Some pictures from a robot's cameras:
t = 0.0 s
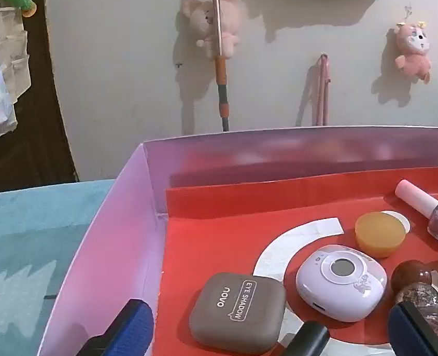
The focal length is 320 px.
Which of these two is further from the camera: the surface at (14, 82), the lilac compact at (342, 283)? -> My answer is the surface at (14, 82).
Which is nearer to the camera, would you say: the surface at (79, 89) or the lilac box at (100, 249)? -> The lilac box at (100, 249) is nearer the lens.
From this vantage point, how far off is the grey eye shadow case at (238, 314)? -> It's roughly 154 millimeters from the lens.
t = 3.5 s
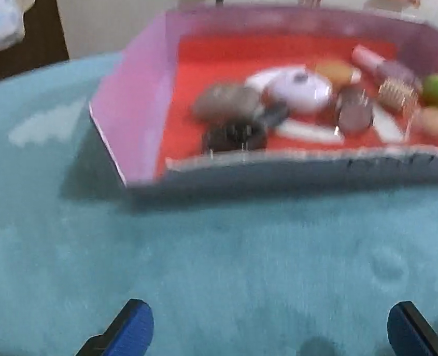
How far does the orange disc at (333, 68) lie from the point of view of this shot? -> Roughly 287 millimeters.
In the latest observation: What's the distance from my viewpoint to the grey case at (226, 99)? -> 243 millimeters from the camera.
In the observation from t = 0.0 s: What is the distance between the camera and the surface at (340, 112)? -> Around 1205 millimeters.
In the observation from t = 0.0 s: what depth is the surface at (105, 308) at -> That's 142 millimeters.
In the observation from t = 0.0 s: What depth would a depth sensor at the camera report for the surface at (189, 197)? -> Somewhere near 254 millimeters.
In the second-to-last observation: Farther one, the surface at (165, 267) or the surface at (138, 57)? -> I'd go with the surface at (138, 57).
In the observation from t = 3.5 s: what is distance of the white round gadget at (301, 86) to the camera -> Roughly 244 millimeters from the viewpoint.
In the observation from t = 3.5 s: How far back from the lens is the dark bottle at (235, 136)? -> It's roughly 196 millimeters from the lens.
